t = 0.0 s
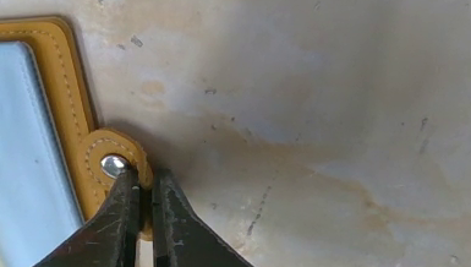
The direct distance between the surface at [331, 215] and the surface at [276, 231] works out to 16mm.
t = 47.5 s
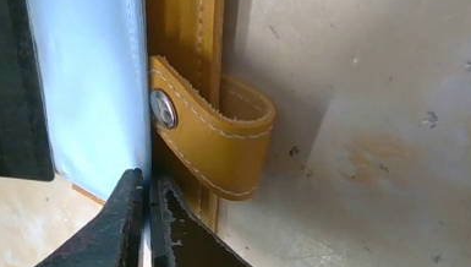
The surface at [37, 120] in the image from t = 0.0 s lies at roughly 143mm from the camera.
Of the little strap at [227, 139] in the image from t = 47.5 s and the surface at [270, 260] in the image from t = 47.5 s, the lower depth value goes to the little strap at [227, 139] in the image from t = 47.5 s.
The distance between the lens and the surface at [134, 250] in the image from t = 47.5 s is 88mm.
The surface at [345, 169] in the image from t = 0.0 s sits 131mm from the camera.
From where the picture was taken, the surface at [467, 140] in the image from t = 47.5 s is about 99mm away.
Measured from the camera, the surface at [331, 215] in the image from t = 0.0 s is 139mm away.
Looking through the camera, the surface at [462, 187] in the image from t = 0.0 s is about 125mm away.
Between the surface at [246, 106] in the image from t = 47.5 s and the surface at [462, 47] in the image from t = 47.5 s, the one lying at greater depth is the surface at [246, 106] in the image from t = 47.5 s.
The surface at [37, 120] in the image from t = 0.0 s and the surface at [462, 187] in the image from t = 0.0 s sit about 108mm from each other.
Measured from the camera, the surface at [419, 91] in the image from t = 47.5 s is 100mm away.
